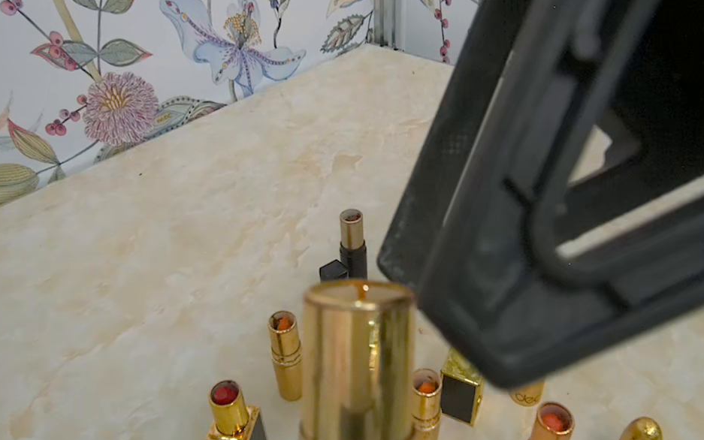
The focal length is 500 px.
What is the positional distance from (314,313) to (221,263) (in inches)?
14.65

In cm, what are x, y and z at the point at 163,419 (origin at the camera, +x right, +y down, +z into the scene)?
(-11.8, 11.7, 31.5)

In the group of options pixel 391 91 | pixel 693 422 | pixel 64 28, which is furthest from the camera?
pixel 391 91

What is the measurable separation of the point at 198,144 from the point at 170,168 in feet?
0.179

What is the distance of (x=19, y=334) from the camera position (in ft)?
1.228

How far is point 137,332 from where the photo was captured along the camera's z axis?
372mm

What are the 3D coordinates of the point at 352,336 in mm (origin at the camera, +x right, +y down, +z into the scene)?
(0, 15, 70)

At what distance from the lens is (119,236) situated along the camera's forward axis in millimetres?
463

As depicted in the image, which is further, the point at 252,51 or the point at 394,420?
the point at 252,51

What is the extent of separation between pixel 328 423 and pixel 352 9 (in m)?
0.842

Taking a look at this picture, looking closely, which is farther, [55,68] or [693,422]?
[55,68]

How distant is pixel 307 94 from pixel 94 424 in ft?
1.558

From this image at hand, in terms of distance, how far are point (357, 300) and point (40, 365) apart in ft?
1.197

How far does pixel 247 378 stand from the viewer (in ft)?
1.103

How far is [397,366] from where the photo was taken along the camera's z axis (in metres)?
0.072

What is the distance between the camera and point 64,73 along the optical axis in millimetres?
546

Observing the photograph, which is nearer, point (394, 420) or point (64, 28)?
point (394, 420)

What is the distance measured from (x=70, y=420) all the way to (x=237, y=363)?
4.18 inches

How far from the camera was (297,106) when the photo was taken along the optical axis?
66.0cm

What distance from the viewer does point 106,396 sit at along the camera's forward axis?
0.329 meters

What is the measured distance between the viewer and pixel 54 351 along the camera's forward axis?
1.180 ft

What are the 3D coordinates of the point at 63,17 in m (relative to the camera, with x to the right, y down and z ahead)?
(-0.296, -0.194, 0.527)

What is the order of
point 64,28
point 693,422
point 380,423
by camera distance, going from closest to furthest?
point 380,423
point 693,422
point 64,28
